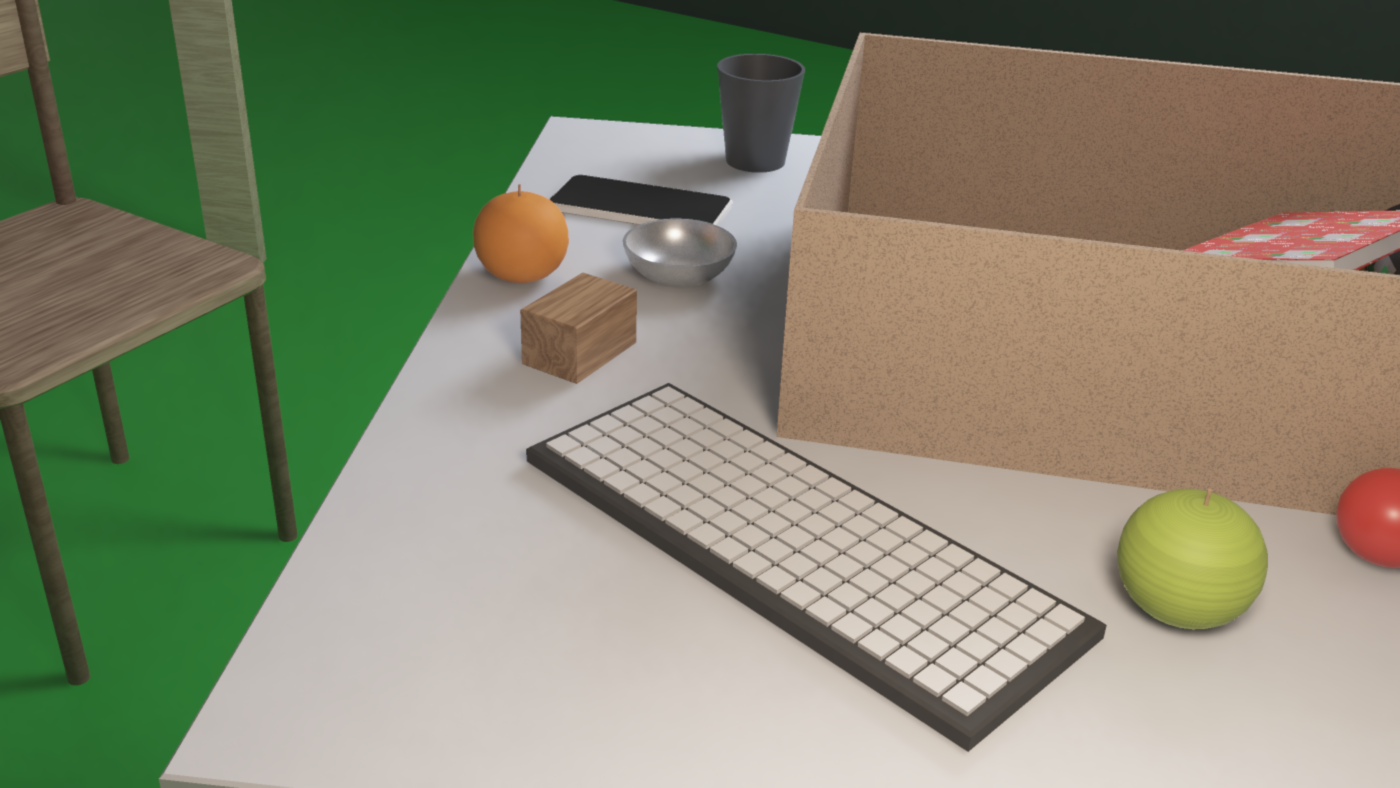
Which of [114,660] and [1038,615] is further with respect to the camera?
[114,660]

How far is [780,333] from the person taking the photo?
3.610 ft

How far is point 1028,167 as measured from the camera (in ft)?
4.09

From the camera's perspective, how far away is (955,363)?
914 mm

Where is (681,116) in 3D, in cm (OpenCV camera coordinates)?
(-5.1, -75.9, 383.5)

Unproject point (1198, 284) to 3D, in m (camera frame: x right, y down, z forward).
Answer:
(0.304, -0.067, 0.854)

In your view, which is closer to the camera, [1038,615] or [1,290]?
[1038,615]

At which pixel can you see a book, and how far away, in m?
[1313, 239], 1.030 m

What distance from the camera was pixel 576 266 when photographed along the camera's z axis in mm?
1190

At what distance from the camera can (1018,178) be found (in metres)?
1.25

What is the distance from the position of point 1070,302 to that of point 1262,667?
0.24m

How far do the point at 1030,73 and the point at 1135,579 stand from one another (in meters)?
0.56

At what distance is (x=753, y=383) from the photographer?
40.63 inches

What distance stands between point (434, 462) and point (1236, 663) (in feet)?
1.67

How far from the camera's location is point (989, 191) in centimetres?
126.4

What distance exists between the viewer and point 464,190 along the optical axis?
3340 millimetres

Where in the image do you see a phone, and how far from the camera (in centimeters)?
[637, 201], 129.4 centimeters

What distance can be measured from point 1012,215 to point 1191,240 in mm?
158

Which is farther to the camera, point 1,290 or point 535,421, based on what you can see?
point 1,290
